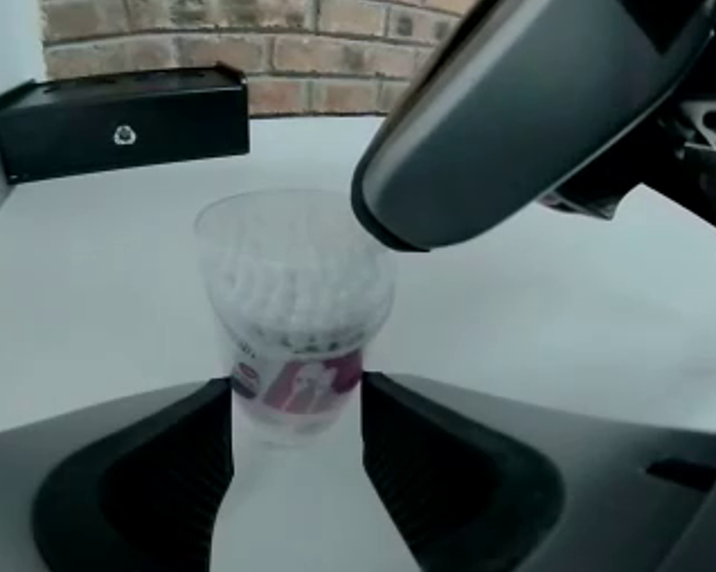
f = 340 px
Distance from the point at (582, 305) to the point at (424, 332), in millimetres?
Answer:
120 mm
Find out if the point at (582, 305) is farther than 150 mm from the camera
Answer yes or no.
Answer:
yes
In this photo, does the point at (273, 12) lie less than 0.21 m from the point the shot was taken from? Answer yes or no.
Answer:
no
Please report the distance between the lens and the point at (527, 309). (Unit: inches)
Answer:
8.1 in
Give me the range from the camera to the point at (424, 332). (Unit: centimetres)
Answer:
17.9 cm
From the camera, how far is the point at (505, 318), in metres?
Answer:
0.197 m
